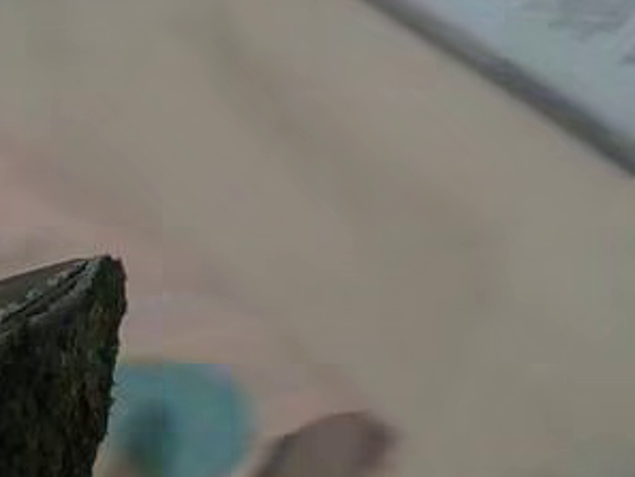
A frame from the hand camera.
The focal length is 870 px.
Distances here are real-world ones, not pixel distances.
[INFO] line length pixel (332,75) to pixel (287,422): 6 inches
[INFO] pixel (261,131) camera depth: 10 inches
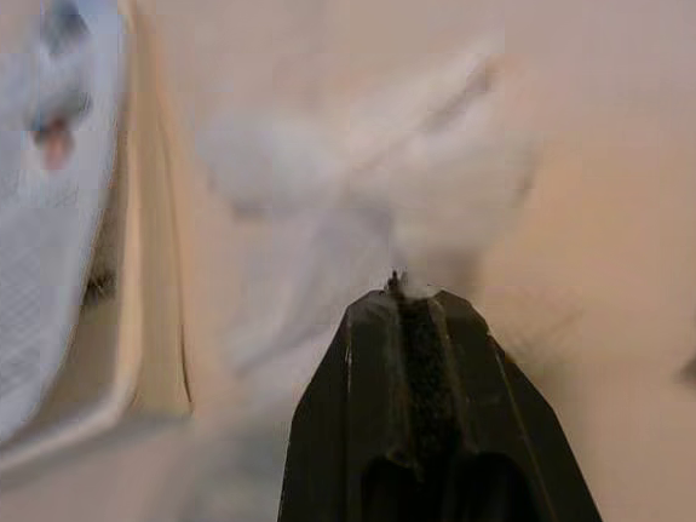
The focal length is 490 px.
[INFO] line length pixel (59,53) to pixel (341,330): 9 inches
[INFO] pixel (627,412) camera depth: 4 inches
